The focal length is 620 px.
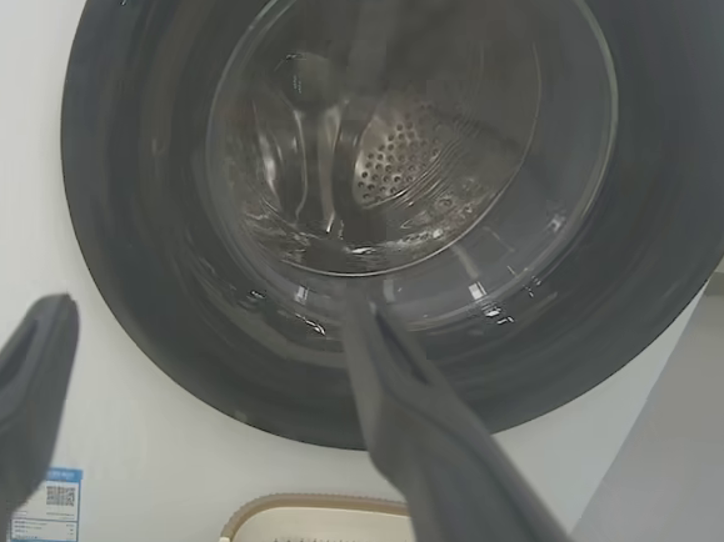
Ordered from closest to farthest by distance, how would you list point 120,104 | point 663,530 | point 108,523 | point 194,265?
point 120,104 → point 194,265 → point 108,523 → point 663,530

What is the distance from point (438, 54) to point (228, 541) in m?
0.410

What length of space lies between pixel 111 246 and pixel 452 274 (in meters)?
0.284

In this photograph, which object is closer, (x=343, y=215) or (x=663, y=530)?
(x=343, y=215)

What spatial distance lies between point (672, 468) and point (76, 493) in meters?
0.817

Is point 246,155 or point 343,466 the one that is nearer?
point 246,155

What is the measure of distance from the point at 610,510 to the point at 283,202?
2.104 feet

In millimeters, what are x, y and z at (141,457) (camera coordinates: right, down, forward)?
(-192, 166, 537)

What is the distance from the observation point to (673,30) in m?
0.417

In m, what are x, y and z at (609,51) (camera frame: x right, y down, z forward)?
(0.159, -0.144, 0.430)

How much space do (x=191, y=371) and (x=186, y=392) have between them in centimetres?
5.7

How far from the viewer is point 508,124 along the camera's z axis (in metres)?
0.493

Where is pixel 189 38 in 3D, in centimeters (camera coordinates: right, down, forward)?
(-10.4, -14.3, 35.7)

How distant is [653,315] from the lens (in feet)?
1.695

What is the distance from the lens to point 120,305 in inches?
16.56

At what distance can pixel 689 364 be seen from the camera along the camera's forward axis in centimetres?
128.4

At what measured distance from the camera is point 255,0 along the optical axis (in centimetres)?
36.7

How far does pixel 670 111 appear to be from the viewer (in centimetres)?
44.9

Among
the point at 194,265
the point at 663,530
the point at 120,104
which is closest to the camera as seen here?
the point at 120,104

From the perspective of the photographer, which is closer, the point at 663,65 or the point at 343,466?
the point at 663,65

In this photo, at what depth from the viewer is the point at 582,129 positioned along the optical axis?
475mm

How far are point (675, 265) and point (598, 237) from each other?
55mm

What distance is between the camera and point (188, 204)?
0.424 meters
